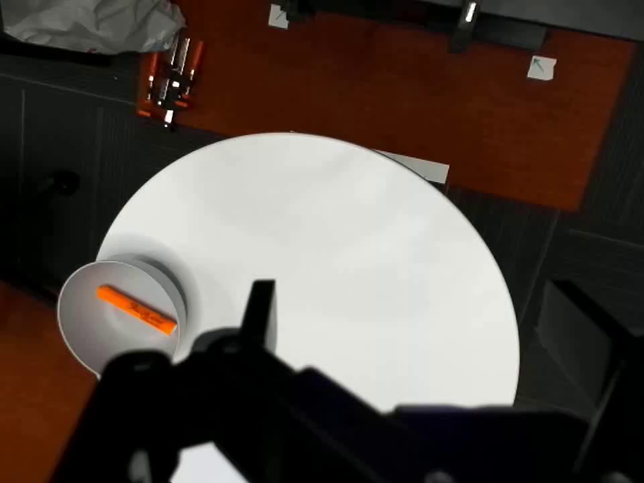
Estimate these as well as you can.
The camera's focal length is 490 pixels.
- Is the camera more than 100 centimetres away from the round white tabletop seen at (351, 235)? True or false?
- False.
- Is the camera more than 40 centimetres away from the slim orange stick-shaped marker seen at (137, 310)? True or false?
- True.
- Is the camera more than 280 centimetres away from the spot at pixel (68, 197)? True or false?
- False.
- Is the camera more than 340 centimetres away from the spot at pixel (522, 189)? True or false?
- False.
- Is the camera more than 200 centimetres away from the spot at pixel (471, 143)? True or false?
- False.
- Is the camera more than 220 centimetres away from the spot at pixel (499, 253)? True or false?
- False.
